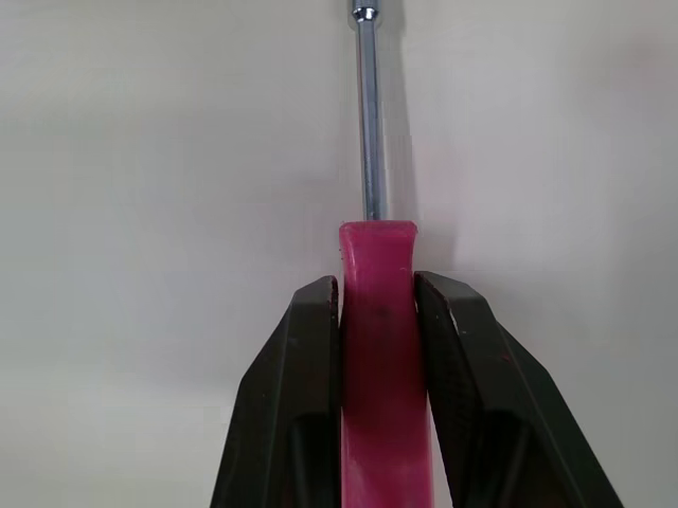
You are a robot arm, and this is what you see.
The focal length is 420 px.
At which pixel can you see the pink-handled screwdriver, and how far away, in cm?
column 376, row 349, 8 centimeters
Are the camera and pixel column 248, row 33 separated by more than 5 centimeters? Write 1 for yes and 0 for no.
1
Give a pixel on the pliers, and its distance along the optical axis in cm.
not in the image
